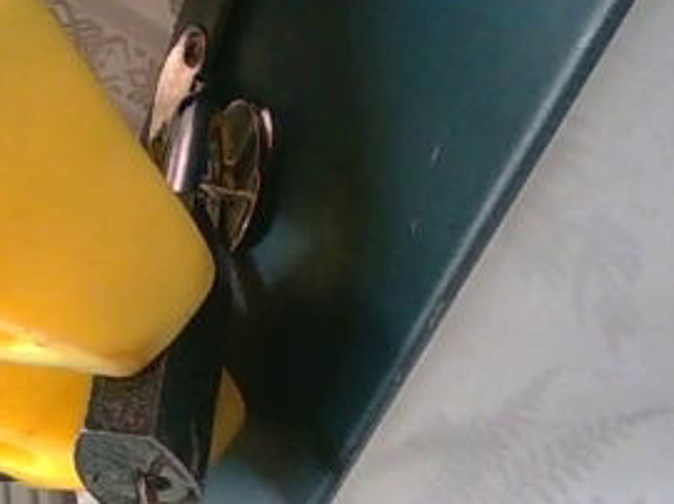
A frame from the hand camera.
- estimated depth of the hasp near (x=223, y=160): 14 cm
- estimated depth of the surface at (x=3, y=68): 9 cm
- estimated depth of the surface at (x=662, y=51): 9 cm
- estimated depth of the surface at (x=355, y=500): 12 cm
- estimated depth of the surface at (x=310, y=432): 12 cm
